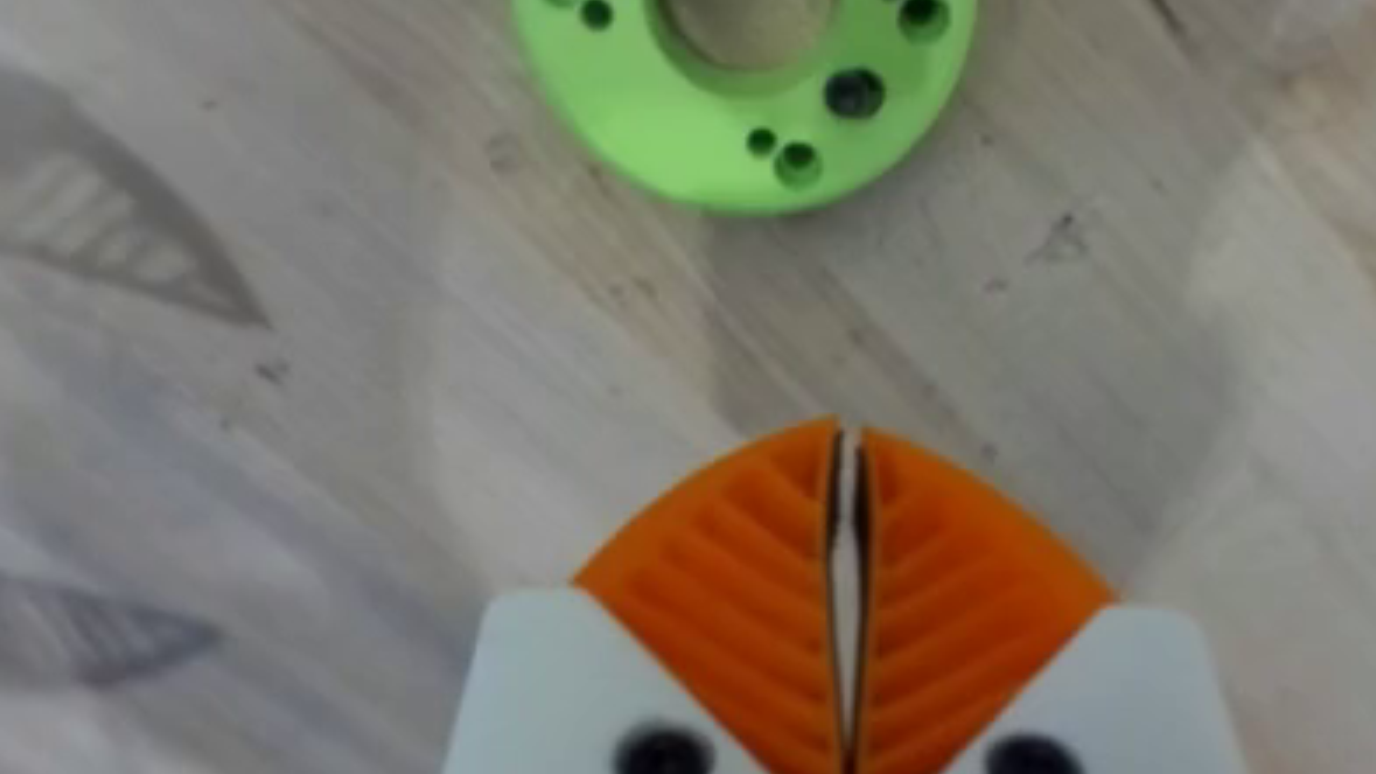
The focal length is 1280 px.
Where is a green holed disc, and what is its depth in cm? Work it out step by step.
Position in the image: (747, 141)
Opposite edges: (516, 19), (971, 19)
Size in pixels = 971 - 516 = 455 px
Real size ≈ 8.7 cm
Depth = focal length · real size / size in pixels = 1280 · 8.7 / 455 = 24.5 cm
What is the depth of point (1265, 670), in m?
0.36
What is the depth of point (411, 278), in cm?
29.5
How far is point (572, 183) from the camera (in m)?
0.28
